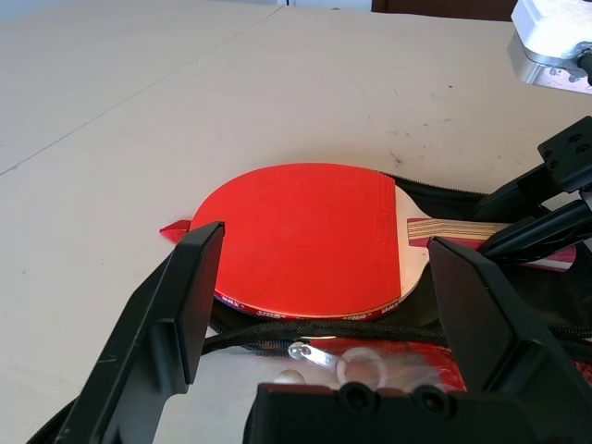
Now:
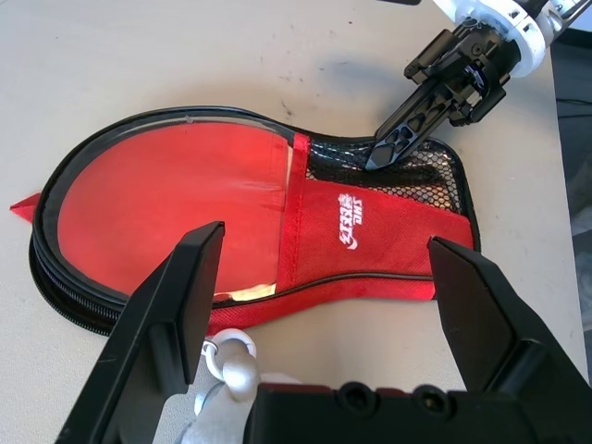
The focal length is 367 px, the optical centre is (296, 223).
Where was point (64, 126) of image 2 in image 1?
[202, 168]
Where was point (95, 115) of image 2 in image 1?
[227, 160]
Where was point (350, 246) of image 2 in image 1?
hidden
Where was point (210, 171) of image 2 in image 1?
[330, 207]
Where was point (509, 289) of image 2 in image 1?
on the gripper
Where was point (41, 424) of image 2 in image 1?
[180, 415]
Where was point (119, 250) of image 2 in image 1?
[251, 268]
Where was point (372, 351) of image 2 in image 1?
hidden
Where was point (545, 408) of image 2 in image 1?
on the gripper
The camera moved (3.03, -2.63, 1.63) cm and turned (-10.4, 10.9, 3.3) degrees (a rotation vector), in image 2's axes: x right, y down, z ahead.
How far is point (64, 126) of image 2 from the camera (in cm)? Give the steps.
In image 1: (202, 168)
Lens distortion: small
Corrected for the turn = (202, 168) rotated by (10.4, -10.9, -3.3) degrees = (111, 99)
Parallax in x = 111 - 64 = 47 px
Pixels from centre = 111 - 296 = -185 px
Depth = (focal length * move right - pixels from centre * move ahead) / parallax = (367 * 3.03 - (-185) * 1.63) / 47 = (1112.01 - (-301.55)) / 47 = 1413.56 / 47 = 30.1 cm
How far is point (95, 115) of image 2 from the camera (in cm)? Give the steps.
In image 1: (227, 160)
Lens distortion: small
Corrected for the turn = (227, 160) rotated by (10.4, -10.9, -3.3) degrees = (139, 89)
Parallax in x = 139 - 95 = 44 px
Pixels from centre = 139 - 296 = -157 px
Depth = (focal length * move right - pixels from centre * move ahead) / parallax = (367 * 3.03 - (-157) * 1.63) / 44 = (1112.01 - (-255.91)) / 44 = 1367.92 / 44 = 31.1 cm
